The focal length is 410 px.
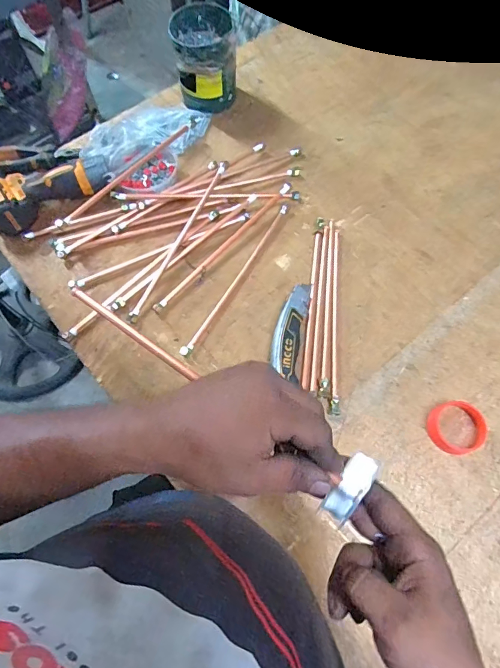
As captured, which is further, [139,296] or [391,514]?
[139,296]

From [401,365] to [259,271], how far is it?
252mm

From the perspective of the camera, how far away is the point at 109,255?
2.152ft

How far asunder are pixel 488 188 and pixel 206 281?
50.2 centimetres

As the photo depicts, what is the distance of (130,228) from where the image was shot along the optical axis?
0.665 meters

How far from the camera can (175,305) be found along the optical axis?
2.024 feet

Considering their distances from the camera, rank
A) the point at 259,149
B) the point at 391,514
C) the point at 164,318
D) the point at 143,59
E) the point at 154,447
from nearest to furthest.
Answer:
1. the point at 154,447
2. the point at 391,514
3. the point at 164,318
4. the point at 259,149
5. the point at 143,59

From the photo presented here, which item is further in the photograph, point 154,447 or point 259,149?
point 259,149

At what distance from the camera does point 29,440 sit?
0.257 meters

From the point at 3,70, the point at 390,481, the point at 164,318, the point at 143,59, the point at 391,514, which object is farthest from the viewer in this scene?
the point at 143,59

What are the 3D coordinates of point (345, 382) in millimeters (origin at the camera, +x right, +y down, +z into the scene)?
(133, 68, 571)

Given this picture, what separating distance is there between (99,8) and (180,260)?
7.245ft

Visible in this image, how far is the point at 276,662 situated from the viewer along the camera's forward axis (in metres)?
0.221

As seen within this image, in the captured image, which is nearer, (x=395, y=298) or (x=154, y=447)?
(x=154, y=447)

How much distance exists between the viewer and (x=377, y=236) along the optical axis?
66.4 cm

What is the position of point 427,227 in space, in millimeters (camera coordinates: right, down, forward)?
(289, -172, 668)

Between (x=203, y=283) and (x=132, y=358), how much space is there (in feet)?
0.519

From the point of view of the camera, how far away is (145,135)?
2.383 ft

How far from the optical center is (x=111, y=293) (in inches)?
24.84

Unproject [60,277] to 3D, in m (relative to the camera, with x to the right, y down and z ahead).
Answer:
(-0.297, -0.088, 0.635)

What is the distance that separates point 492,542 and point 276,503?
0.874 feet

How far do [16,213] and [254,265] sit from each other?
0.388 meters

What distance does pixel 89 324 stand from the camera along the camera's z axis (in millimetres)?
601
